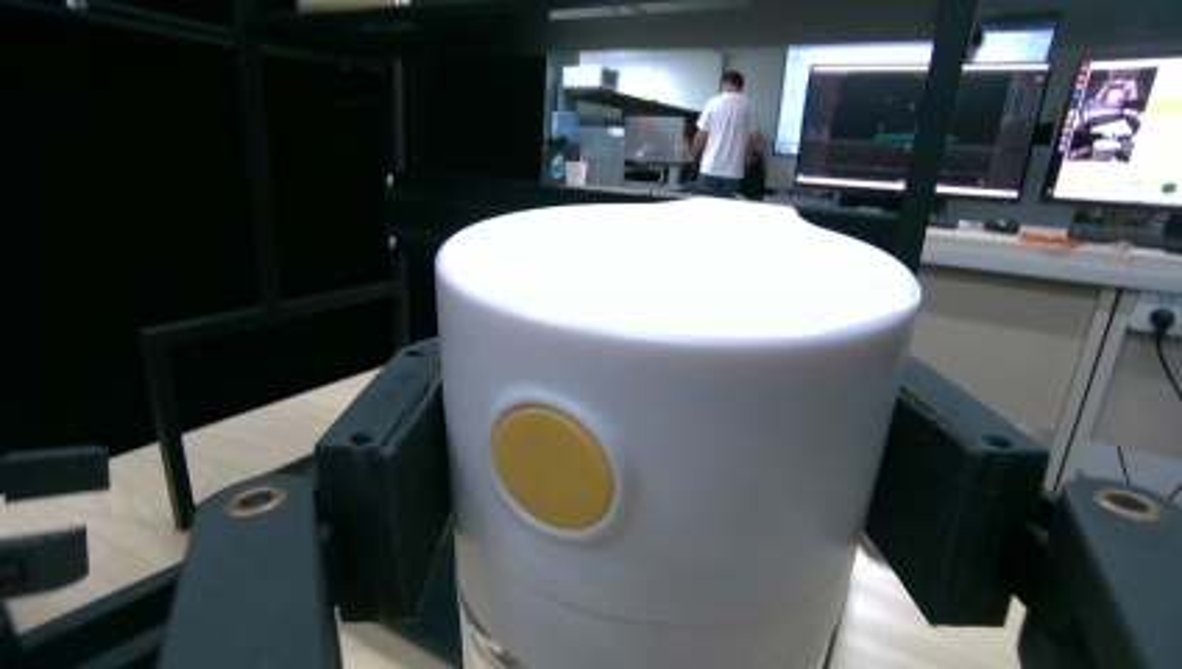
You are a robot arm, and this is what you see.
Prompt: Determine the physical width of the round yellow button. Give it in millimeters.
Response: 14mm

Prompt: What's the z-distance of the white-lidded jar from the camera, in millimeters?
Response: 55mm

